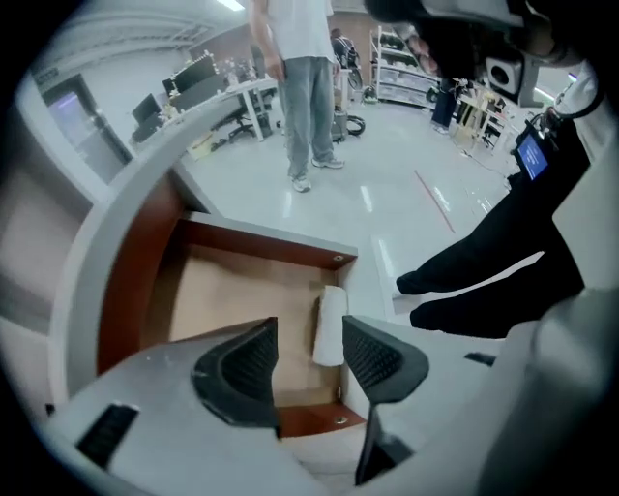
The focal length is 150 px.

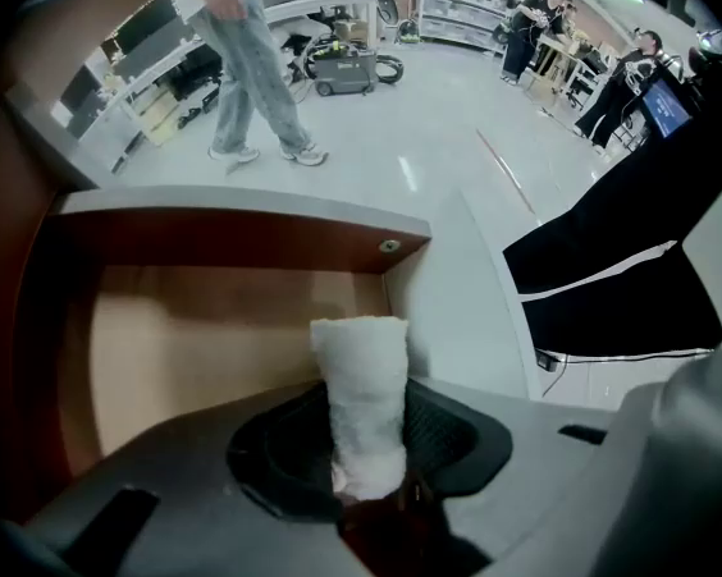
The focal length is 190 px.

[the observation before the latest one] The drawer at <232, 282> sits 16.0 centimeters from the camera.
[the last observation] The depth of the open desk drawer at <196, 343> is 8.6 centimeters.
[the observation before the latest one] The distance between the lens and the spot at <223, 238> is 15.0 centimeters.
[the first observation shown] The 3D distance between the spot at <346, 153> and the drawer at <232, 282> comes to 155.1 centimeters.
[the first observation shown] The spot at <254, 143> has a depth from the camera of 176.9 centimeters.
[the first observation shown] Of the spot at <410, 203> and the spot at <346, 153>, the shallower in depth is the spot at <410, 203>.
